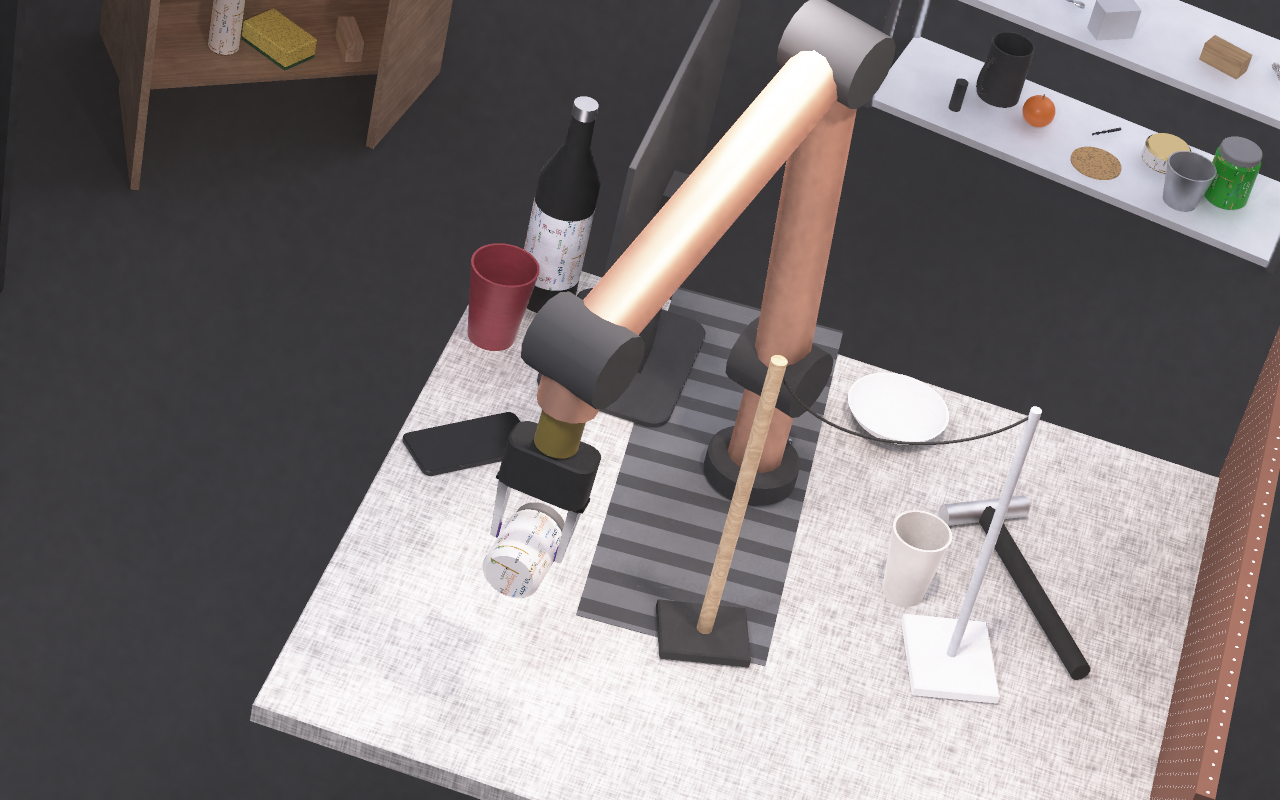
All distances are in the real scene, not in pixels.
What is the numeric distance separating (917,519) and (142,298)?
5.747 ft

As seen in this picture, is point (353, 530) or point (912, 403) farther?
point (912, 403)

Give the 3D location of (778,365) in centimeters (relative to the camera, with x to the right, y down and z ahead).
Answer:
(14.6, -3.6, 349.3)

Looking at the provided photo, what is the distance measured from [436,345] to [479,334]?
1171mm

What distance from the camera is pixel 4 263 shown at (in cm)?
509.7

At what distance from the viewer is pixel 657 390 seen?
13.342 ft

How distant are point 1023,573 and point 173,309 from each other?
176.4cm

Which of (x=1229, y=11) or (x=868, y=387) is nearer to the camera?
(x=868, y=387)

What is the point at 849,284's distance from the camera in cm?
555.2

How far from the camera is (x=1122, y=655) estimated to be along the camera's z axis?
3877mm

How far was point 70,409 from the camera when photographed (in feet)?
16.276

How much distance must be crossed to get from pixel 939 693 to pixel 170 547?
4.746 ft

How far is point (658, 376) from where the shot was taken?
408.7cm

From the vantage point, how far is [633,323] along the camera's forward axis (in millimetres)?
3373

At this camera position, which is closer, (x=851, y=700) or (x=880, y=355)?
(x=851, y=700)

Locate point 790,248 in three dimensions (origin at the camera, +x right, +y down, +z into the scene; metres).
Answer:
(0.168, -0.169, 3.699)

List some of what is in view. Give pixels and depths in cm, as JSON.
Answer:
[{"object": "phone", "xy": [460, 443], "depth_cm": 392.9}, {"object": "bottle", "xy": [564, 209], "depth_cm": 404.7}]

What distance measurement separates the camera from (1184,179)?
581.1 centimetres
